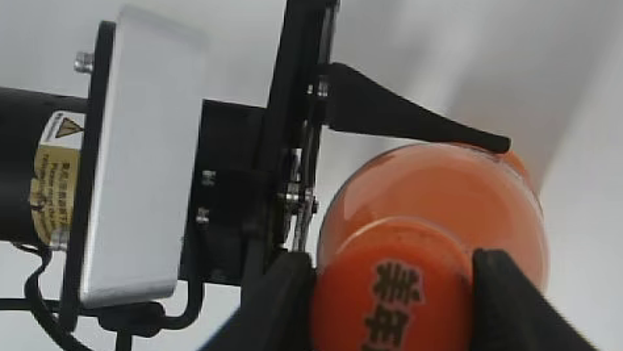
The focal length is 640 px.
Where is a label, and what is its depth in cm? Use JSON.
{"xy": [51, 184], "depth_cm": 21.4}
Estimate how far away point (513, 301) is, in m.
0.10
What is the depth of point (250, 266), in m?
0.22
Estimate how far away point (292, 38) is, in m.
0.23
